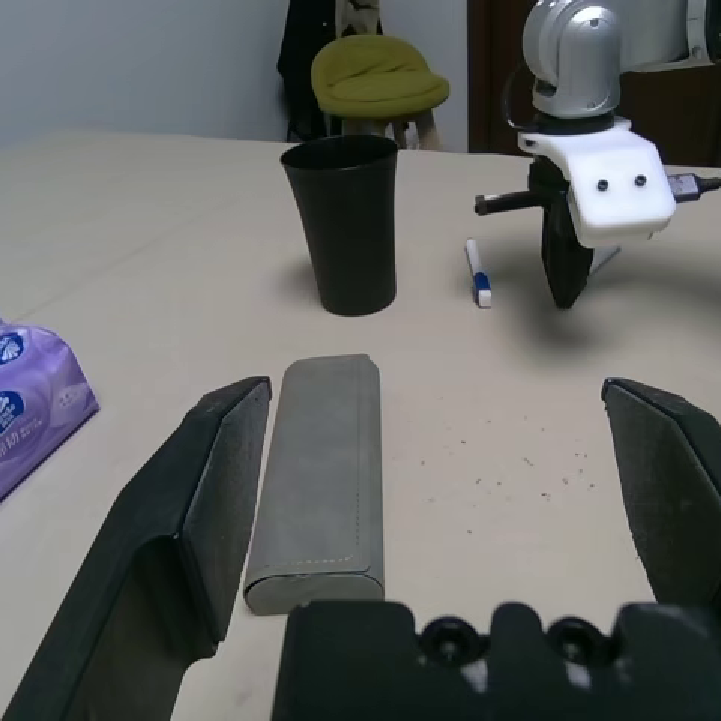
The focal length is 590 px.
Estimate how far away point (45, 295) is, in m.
0.51
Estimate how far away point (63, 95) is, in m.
1.53
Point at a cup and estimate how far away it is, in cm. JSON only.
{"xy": [340, 176], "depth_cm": 36.8}
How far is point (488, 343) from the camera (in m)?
0.40
